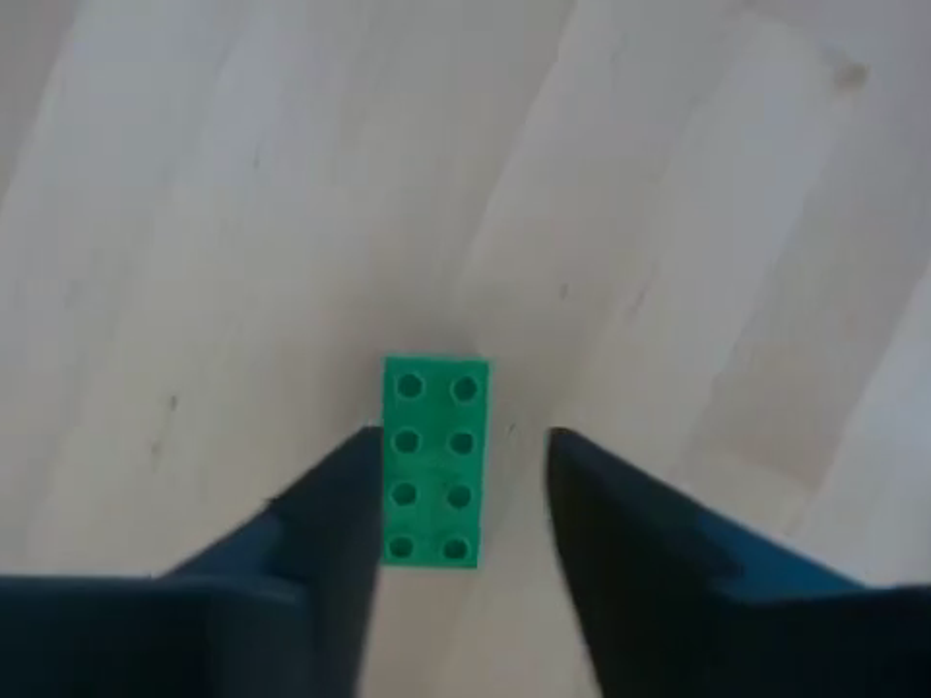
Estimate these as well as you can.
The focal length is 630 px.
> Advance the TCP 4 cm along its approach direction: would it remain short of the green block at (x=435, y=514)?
Yes.
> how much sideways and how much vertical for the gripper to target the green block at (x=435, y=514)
0.2 cm to the left / 5.0 cm down.
